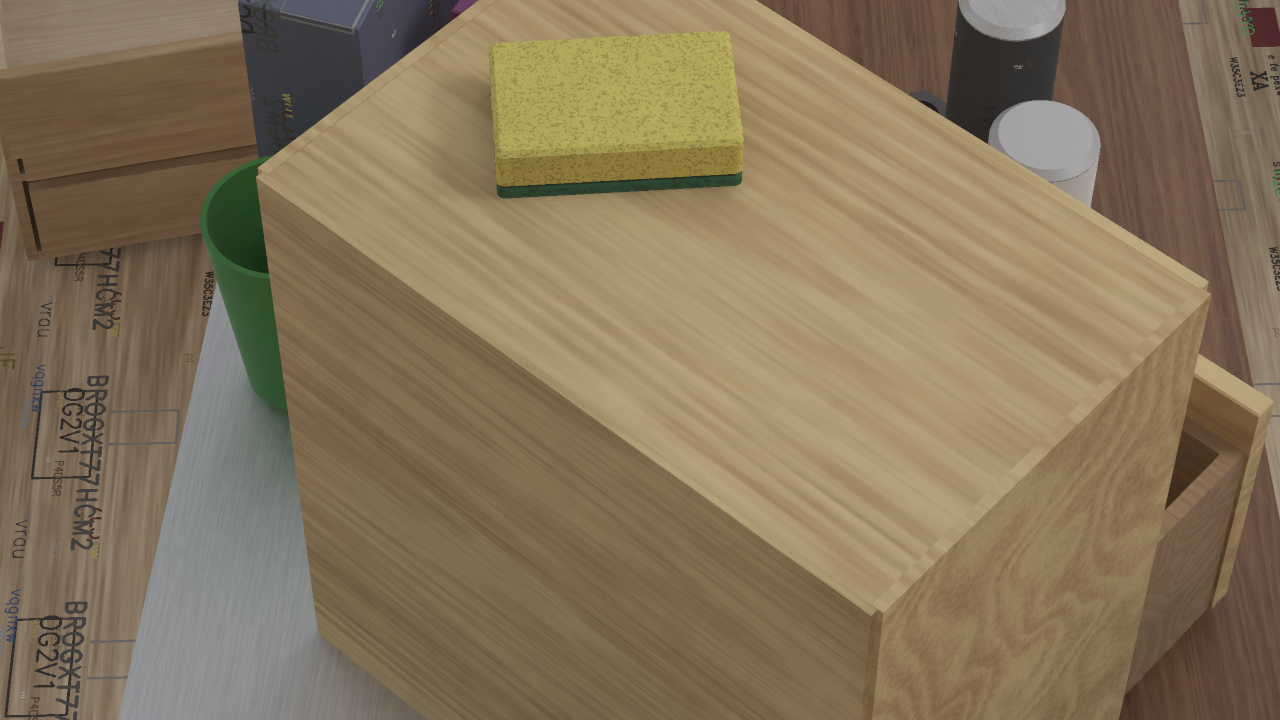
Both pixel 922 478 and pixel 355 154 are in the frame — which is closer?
pixel 922 478

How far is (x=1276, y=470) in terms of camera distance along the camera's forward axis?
2.60 m

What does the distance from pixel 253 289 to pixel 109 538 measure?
3.626 feet

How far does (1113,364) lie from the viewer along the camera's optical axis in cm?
118.9

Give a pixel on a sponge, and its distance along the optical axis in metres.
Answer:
(615,114), 1.233 metres

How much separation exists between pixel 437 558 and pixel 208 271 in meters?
1.42

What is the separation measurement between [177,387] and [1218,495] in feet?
4.60

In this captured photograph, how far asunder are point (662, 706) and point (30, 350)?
149.9 centimetres

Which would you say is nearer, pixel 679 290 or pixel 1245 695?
pixel 679 290

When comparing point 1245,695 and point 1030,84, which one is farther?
point 1030,84

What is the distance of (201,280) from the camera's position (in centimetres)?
272.7

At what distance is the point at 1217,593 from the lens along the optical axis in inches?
58.56

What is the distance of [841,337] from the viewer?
1197 millimetres

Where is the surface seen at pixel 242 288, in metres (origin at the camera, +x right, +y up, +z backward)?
(-0.187, 0.034, -1.495)

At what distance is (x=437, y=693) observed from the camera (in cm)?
143.6

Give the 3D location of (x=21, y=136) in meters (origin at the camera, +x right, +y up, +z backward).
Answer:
(-0.463, 0.167, -2.382)

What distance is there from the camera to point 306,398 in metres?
1.34

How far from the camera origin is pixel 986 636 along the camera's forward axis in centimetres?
122.3
